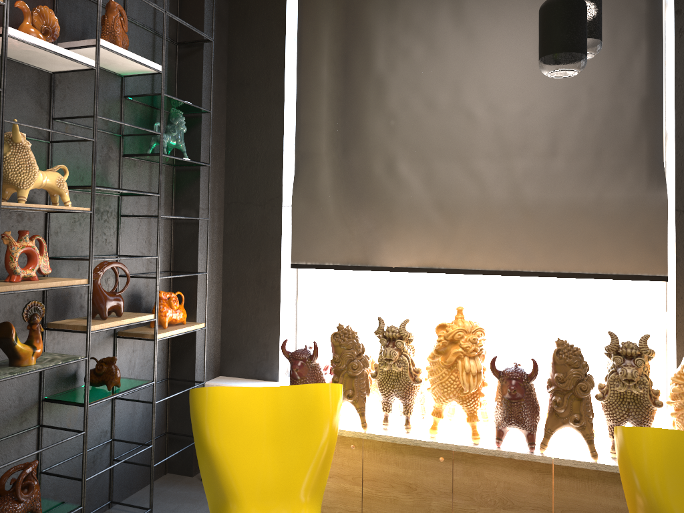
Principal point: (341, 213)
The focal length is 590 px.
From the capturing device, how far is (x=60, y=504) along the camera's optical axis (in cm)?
269

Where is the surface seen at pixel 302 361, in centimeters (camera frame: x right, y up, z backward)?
(-20, -76, -305)

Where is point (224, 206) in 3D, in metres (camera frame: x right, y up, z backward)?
(-0.80, 0.05, -4.02)

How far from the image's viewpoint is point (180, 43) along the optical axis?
3804 mm

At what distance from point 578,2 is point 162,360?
3.12 m

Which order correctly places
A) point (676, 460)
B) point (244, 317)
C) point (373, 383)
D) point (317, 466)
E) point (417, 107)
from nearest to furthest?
point (676, 460) < point (317, 466) < point (373, 383) < point (417, 107) < point (244, 317)

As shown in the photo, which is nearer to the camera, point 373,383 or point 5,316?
point 5,316

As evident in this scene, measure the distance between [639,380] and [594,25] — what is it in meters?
1.58

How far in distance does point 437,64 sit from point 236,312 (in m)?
2.06

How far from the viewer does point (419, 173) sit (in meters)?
3.58

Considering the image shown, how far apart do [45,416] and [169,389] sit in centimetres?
99

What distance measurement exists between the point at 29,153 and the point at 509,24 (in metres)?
2.63

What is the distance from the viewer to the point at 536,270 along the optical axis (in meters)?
3.34

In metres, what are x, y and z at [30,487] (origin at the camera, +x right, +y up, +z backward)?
(-1.31, -1.16, -2.49)

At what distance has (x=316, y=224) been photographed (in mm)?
3787

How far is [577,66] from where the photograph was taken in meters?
25.1

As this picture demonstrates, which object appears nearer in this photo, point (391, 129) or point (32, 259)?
point (32, 259)

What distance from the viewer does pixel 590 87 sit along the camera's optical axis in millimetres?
3290

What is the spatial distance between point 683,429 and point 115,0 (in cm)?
352

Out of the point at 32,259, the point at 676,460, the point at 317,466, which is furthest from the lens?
the point at 32,259

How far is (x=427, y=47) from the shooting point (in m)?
3.60

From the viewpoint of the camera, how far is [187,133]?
12.4ft

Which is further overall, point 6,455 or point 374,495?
point 374,495
